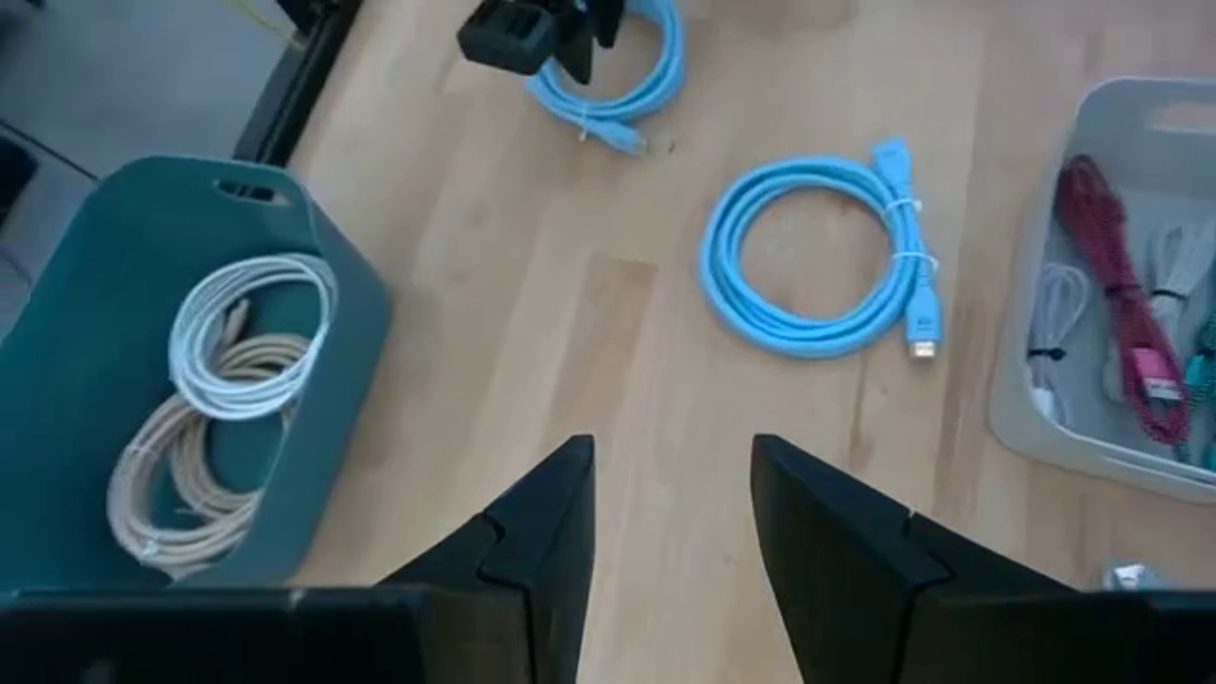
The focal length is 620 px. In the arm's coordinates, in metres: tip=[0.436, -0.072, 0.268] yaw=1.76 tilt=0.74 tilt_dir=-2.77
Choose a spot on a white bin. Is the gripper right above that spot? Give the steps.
White bin: at (1154, 160)
Where the gripper would land: (710, 550)
Error right in the image ~ 0.260 m
Error up in the image ~ 0.200 m
Image right, in the arm's axes = (cos(yaw), sin(yaw)) = (cos(1.76), sin(1.76)) = (-0.188, 0.982)
Image up, in the arm's axes = (-sin(yaw), cos(yaw)) = (-0.982, -0.188)
Move = error right * image right + error up * image up = 0.260 * (-0.188, 0.982) + 0.200 * (-0.982, -0.188) = (-0.245, 0.218) m
Target = tip + move = (0.436, -0.072) + (-0.245, 0.218) = (0.191, 0.146) m
Distance to move = sqrt((-0.245)**2 + 0.218**2) = 0.328 m
Lined up (within 0.02 m)? 0.328 >= 0.02, so no
